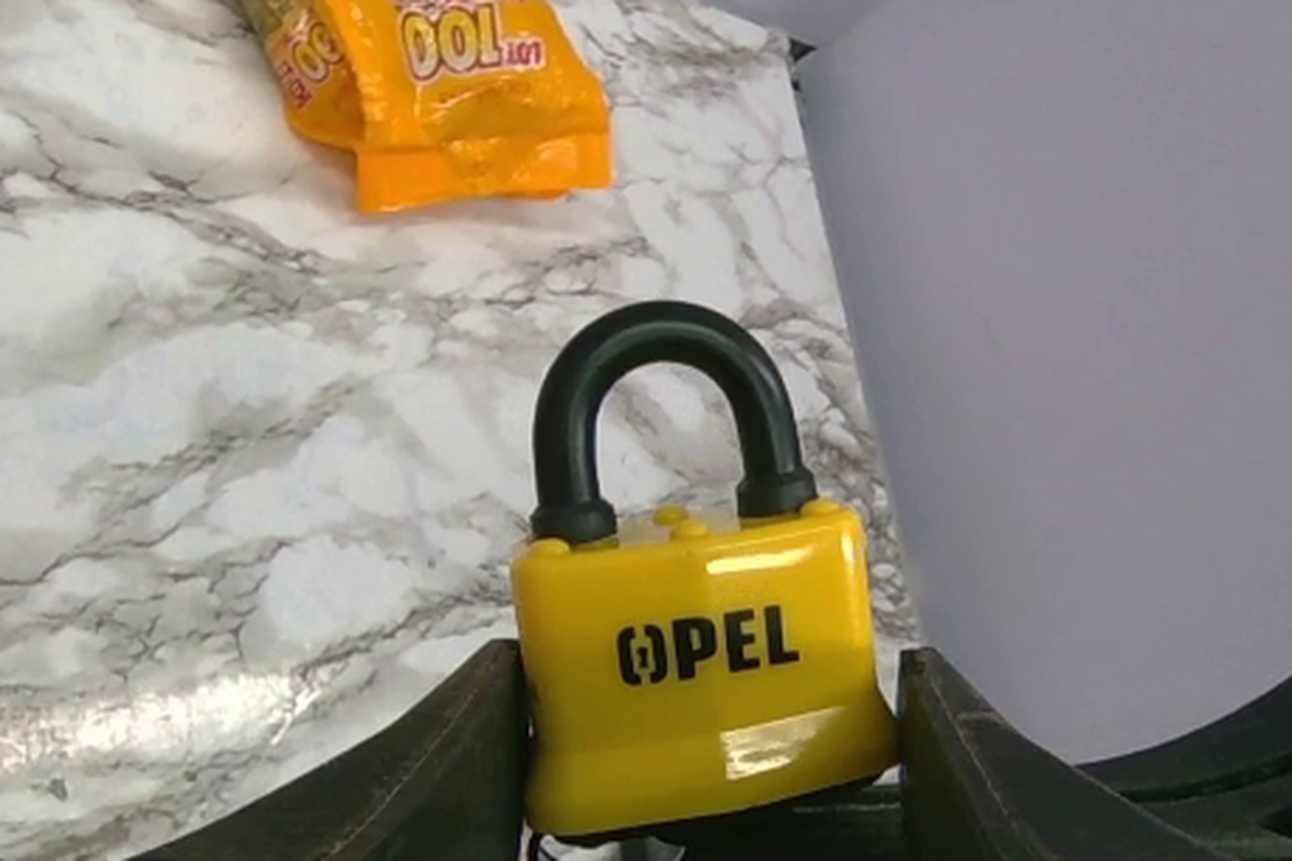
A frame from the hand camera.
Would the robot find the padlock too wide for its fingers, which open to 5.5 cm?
No.
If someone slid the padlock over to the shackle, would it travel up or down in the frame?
Up.
